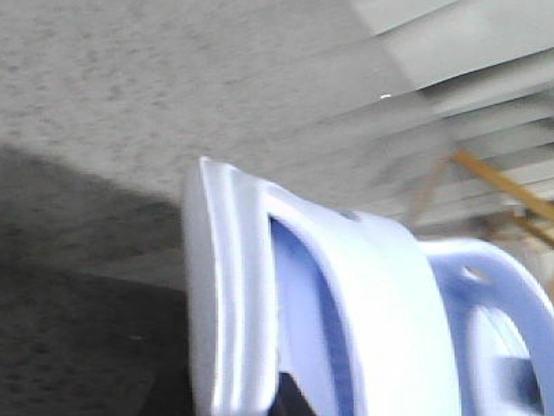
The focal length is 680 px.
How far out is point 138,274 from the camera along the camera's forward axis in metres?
0.24

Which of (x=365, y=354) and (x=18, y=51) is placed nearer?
(x=365, y=354)

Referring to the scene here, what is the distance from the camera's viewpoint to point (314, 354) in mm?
143

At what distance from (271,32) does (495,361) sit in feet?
0.83

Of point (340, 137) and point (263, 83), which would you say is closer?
point (263, 83)

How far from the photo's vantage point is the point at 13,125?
0.668ft

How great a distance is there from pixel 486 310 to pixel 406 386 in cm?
13.4

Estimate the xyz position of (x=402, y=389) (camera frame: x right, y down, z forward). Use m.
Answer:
(0.025, 0.036, 0.138)

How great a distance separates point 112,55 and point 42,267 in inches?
3.86

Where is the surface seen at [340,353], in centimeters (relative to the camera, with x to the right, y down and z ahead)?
(1.3, 3.0, 13.9)

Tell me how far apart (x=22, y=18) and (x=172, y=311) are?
11.6cm

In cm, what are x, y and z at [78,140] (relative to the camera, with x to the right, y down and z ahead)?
(-6.8, -2.3, 23.0)

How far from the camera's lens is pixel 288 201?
0.14 m

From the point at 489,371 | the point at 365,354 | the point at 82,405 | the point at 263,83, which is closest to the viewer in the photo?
the point at 365,354

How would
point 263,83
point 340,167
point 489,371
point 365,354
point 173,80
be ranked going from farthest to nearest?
point 340,167
point 263,83
point 173,80
point 489,371
point 365,354

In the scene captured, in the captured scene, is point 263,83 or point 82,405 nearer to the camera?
point 82,405

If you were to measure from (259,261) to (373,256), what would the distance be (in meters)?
0.05

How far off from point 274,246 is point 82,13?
0.496ft

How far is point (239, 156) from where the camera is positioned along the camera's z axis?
344 millimetres

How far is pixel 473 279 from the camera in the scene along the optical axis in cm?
25.8

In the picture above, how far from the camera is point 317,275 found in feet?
0.47

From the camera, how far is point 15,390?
18.0 cm

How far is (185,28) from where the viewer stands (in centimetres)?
32.4
